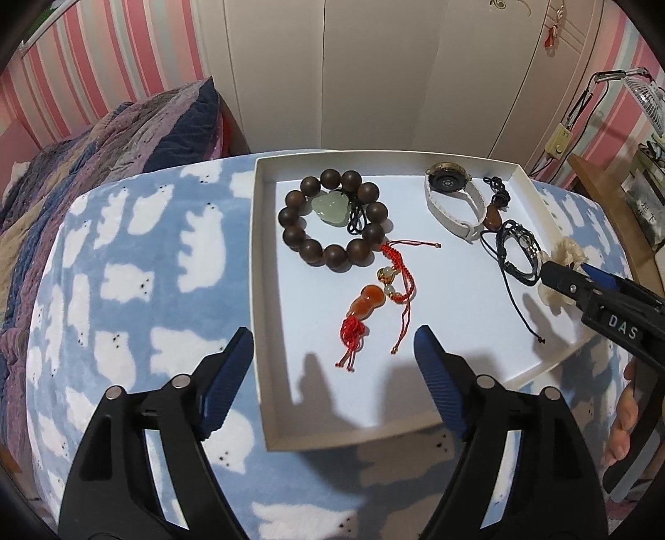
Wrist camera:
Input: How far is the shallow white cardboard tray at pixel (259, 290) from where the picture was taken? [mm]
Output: 178
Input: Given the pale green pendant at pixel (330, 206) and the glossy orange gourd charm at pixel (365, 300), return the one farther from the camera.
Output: pale green pendant
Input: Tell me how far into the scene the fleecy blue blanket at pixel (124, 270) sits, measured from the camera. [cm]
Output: 19.1
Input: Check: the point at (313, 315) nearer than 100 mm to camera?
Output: no
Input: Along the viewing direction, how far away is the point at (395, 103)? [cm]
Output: 81.6
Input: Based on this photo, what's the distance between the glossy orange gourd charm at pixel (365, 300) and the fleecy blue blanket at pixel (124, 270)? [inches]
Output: 9.0
